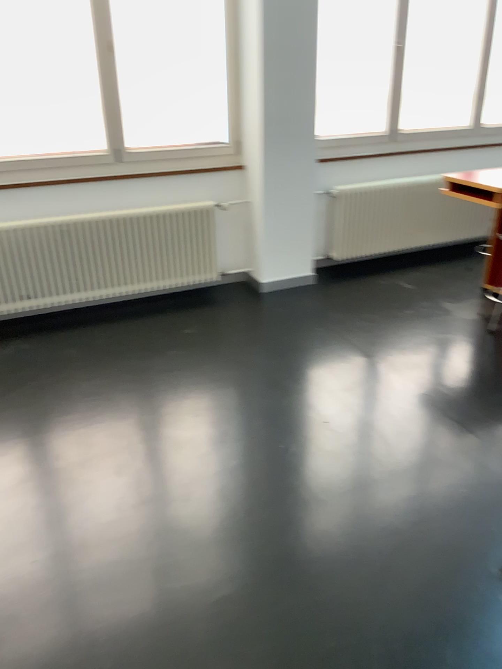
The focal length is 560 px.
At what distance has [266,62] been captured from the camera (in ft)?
12.0

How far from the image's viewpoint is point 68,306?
12.9ft

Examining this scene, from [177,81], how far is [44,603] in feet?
11.1

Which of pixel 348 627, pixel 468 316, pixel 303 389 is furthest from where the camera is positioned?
pixel 468 316

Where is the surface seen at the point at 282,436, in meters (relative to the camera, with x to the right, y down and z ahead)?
(0.15, 0.51, 2.60)

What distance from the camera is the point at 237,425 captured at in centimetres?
268

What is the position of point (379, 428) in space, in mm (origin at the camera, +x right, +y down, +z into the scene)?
(613, 481, 2635)

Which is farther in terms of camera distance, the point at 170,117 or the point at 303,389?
the point at 170,117

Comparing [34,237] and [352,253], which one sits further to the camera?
[352,253]

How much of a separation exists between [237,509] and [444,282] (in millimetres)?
2999

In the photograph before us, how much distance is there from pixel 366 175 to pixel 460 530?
3.29 m

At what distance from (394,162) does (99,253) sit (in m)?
2.57

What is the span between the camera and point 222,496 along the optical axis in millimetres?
2229

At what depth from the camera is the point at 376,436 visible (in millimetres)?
2578

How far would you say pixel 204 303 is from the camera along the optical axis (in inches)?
162

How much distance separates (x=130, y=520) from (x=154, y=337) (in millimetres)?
1628

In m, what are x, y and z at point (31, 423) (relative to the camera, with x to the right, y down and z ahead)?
(-1.07, 0.47, 2.72)

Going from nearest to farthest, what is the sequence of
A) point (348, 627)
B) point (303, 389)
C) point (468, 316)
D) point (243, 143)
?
point (348, 627)
point (303, 389)
point (468, 316)
point (243, 143)

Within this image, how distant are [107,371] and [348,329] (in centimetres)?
155

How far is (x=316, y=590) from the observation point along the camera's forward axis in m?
1.81

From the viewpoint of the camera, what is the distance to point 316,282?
4.50 meters

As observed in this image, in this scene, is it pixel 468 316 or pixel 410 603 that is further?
pixel 468 316

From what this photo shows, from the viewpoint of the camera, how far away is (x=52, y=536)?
2045mm
